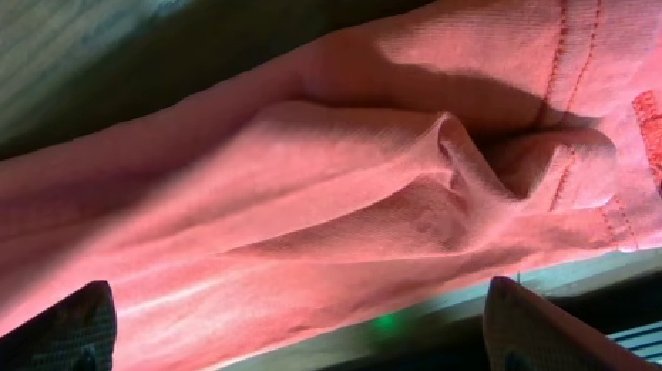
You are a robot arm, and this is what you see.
Prompt: How would the gripper need to translate, in its own coordinates, for its tips to touch the shirt at (443, 163)?
[1] 39 mm left; 17 mm up; 38 mm forward
[2] 39 mm right; 17 mm up; 38 mm forward
Response: 2

